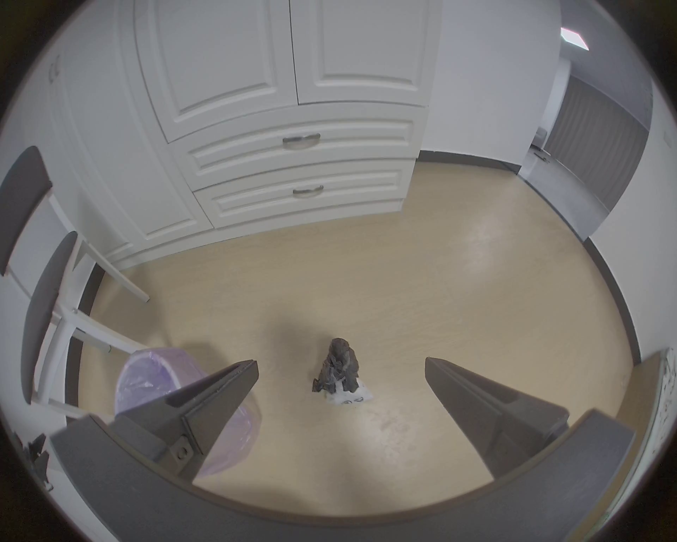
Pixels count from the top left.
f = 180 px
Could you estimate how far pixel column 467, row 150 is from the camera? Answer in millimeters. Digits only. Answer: 1083
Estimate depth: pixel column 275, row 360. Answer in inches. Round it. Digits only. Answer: 18
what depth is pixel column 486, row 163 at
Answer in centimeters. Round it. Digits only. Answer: 117
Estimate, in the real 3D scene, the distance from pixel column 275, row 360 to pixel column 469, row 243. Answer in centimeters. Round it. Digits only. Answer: 86
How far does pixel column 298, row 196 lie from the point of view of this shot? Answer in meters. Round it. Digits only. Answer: 0.63
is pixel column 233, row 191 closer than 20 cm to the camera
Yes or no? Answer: no
